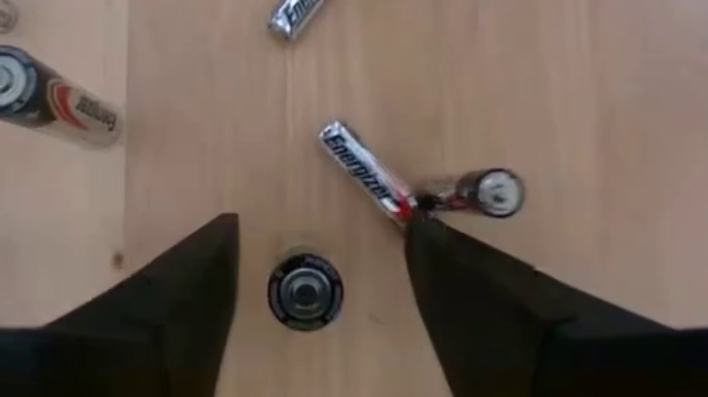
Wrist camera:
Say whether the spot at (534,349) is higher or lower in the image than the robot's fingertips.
Lower.
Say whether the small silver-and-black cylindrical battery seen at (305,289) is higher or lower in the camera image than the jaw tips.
Lower.
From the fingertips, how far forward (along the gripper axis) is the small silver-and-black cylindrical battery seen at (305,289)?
About 0.6 centimetres.
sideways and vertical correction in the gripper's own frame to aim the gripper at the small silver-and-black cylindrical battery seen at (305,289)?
Left 0.6 centimetres, then down 2.1 centimetres.
